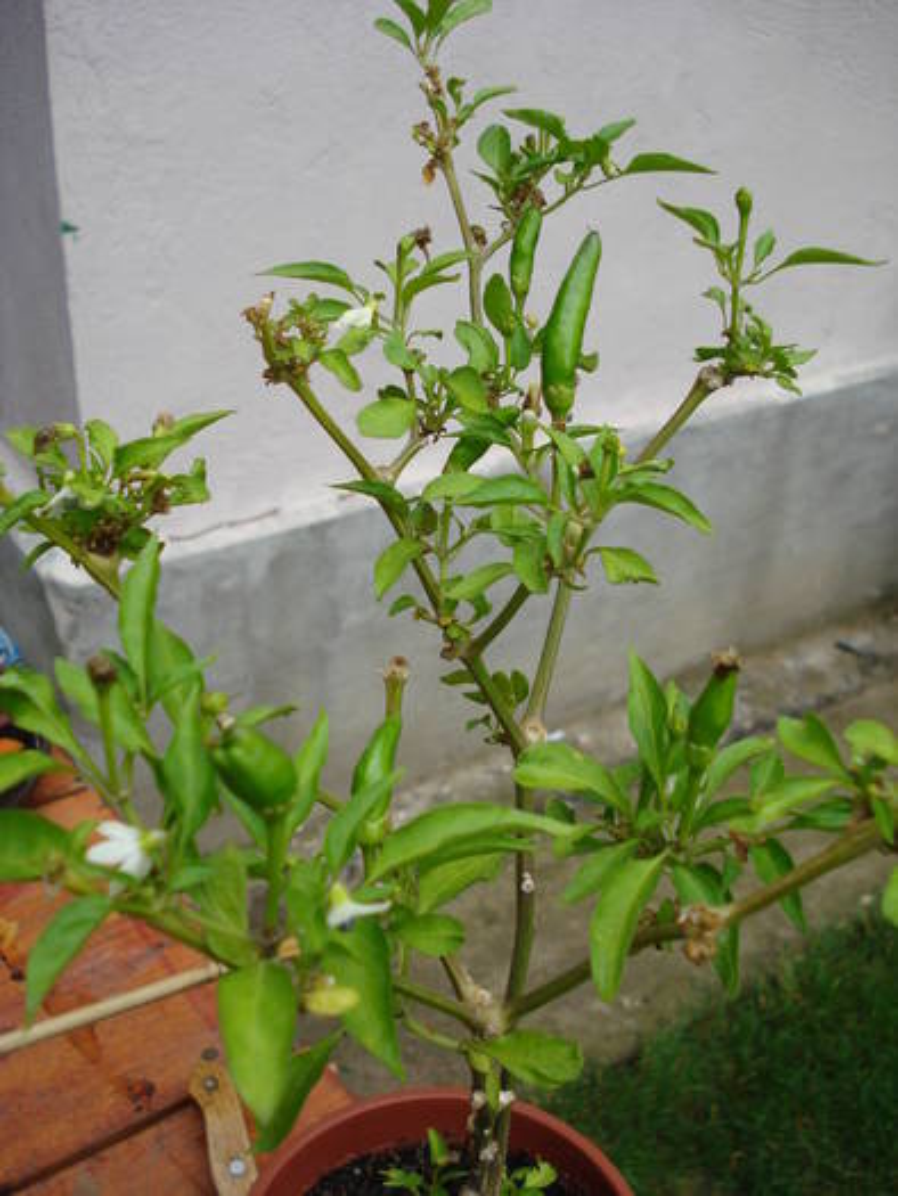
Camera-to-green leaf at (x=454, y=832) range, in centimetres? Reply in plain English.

In this image, the depth of the green leaf at (x=454, y=832) is roughly 56.6 cm.

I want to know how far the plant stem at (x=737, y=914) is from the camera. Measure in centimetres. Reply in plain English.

The camera depth at the plant stem at (x=737, y=914) is 57.6 cm.

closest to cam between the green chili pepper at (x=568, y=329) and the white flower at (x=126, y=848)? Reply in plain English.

Measured from the camera, the closer of the green chili pepper at (x=568, y=329) and the white flower at (x=126, y=848) is the white flower.

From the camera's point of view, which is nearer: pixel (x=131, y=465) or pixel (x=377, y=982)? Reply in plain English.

Between pixel (x=131, y=465) and pixel (x=377, y=982), the lens is nearest to pixel (x=377, y=982).

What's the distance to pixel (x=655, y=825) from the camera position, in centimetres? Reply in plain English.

In camera coordinates, pixel (x=655, y=825) has a depth of 61.1 cm.

